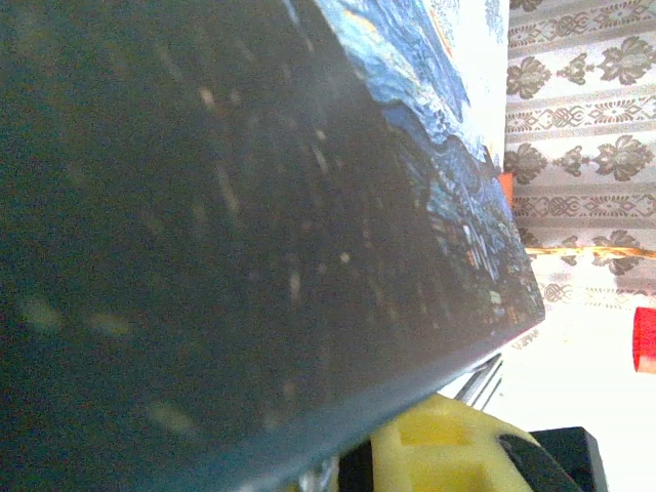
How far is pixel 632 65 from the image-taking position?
577 mm

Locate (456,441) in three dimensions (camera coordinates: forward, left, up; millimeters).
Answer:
(63, -20, -31)

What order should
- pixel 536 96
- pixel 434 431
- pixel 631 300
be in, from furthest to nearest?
1. pixel 536 96
2. pixel 631 300
3. pixel 434 431

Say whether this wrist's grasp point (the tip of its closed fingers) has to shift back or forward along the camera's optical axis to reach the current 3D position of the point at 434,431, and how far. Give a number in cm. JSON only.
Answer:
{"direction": "back", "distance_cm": 2.6}

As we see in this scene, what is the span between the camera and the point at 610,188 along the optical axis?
595 mm

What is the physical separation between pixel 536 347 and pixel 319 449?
71.9 cm

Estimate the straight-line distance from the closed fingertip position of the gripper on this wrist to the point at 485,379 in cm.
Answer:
58.8

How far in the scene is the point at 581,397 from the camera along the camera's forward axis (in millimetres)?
628

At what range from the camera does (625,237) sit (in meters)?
0.585

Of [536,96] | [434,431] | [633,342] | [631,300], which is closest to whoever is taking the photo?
[434,431]

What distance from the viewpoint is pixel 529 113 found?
25.85 inches

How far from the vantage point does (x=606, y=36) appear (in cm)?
59.3

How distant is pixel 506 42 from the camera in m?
0.617

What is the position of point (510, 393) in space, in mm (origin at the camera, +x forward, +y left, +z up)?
(687, -311, -254)

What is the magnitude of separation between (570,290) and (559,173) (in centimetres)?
18.7

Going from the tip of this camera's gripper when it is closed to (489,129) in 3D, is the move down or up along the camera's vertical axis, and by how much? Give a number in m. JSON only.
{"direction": "up", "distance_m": 0.195}

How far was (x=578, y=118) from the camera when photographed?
617 mm

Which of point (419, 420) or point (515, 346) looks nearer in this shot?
point (419, 420)

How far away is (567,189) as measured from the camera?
0.628 metres

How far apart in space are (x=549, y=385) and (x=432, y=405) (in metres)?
0.702

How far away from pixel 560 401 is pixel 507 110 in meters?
0.491

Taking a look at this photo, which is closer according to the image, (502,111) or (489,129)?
(489,129)

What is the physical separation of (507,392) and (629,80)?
1.725 ft

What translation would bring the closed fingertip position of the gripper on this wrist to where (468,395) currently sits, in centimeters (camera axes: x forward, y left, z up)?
(44.1, -18.3, -16.6)

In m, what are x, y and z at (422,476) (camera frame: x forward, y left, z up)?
(0.059, -0.014, -0.034)

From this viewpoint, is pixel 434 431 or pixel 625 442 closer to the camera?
pixel 434 431

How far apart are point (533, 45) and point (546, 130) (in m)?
0.143
